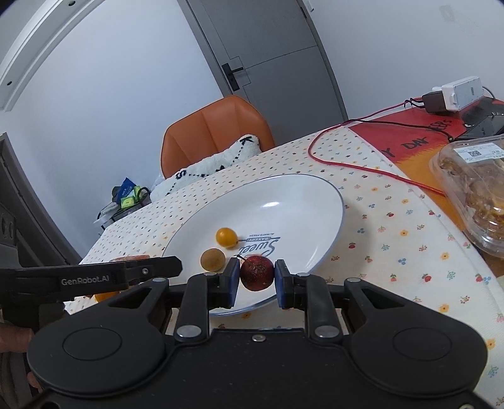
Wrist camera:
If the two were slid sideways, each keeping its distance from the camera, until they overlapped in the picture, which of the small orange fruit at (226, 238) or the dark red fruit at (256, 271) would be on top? the dark red fruit
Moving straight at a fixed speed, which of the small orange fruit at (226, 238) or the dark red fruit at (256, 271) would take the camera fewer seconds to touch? the dark red fruit
